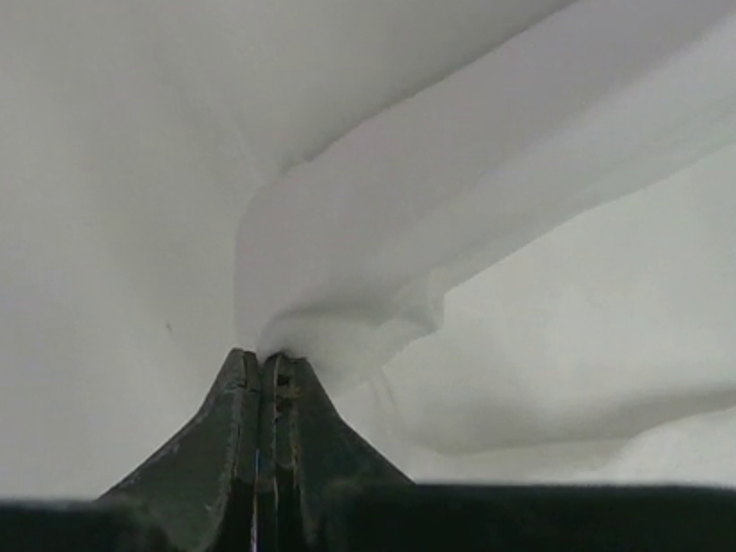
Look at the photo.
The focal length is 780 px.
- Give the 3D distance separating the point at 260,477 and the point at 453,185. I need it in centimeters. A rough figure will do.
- Roughly 15 centimeters.
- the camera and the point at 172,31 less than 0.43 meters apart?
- Yes.
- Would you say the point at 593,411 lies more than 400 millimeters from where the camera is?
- No.
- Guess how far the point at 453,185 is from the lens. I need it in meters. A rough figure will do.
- Roughly 0.22 meters.
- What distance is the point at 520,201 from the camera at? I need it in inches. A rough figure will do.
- Roughly 9 inches.
